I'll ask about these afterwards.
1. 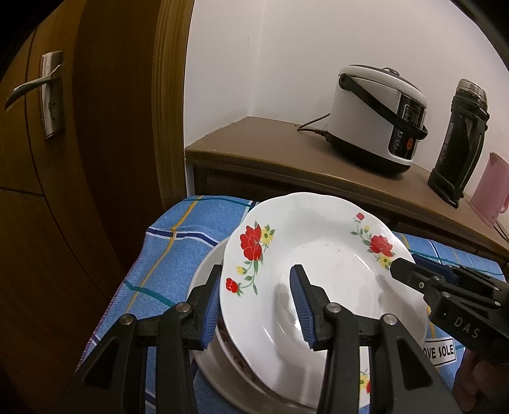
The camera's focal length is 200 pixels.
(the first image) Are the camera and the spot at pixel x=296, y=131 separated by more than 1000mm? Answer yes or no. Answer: no
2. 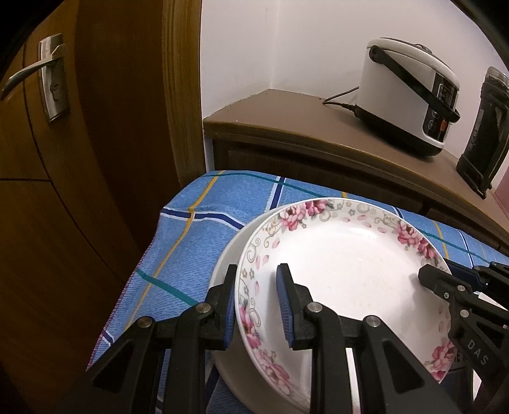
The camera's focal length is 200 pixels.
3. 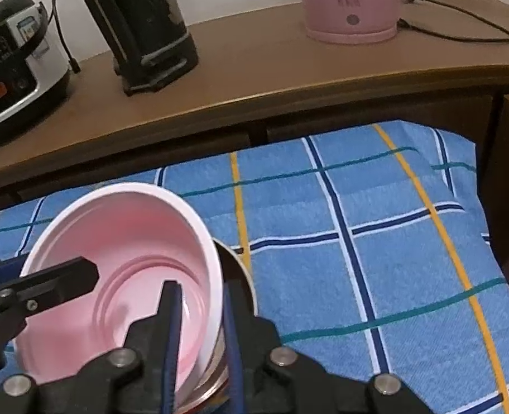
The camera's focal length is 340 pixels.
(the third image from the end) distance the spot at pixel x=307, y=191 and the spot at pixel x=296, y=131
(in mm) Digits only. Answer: 275
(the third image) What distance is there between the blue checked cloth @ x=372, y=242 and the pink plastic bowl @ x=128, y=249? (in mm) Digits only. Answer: 175
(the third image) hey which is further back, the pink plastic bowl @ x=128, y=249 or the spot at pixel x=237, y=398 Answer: pink plastic bowl @ x=128, y=249
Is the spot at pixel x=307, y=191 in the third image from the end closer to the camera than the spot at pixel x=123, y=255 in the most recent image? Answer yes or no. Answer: no
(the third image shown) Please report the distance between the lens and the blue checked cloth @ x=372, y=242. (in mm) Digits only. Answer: 249
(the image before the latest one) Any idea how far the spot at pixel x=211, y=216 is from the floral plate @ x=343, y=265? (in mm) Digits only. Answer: 123
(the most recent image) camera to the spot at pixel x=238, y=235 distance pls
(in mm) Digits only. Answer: 271
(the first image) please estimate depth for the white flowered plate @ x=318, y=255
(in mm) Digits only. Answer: 161
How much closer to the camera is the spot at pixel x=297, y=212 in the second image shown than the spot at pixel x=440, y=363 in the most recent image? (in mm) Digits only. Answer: 25
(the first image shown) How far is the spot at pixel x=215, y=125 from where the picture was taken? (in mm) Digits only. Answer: 369
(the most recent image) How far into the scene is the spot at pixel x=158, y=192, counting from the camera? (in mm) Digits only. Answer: 150
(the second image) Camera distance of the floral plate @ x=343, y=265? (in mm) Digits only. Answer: 140
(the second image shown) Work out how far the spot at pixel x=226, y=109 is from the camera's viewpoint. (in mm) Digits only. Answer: 290
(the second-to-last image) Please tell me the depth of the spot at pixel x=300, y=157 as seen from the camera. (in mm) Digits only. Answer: 259
